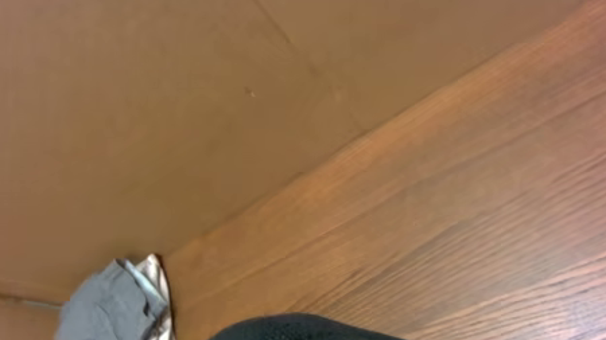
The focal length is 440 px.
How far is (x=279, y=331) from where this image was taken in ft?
0.276

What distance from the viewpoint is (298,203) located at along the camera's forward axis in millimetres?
836

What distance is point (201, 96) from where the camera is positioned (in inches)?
26.88

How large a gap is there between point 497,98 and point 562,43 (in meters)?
0.119

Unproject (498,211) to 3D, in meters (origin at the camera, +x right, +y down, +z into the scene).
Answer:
(0.267, 0.058, 0.607)

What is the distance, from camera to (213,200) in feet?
2.882

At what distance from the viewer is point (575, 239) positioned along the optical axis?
535 mm

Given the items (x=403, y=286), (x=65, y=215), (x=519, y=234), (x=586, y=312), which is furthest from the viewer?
(x=65, y=215)

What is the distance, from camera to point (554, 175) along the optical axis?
0.590 meters

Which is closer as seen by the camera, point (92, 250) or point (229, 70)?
point (229, 70)

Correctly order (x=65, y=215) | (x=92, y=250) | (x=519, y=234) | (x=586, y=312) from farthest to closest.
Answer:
(x=92, y=250) > (x=65, y=215) > (x=519, y=234) > (x=586, y=312)

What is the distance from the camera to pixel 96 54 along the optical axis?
59.1cm

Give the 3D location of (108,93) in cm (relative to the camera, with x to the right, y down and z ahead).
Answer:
(-28.9, -11.4, 64.1)

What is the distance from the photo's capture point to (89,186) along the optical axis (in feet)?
2.532

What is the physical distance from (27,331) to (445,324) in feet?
3.235

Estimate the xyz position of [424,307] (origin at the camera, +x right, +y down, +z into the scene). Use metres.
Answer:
(0.166, 0.189, 0.596)

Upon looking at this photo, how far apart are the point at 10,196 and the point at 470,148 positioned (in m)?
0.786

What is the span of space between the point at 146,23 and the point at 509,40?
56.1cm

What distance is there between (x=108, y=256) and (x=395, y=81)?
708 mm

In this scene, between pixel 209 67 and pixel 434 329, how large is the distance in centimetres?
48.3

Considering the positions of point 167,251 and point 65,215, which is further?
point 167,251

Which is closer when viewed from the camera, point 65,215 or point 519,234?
point 519,234

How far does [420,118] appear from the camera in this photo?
2.524 feet
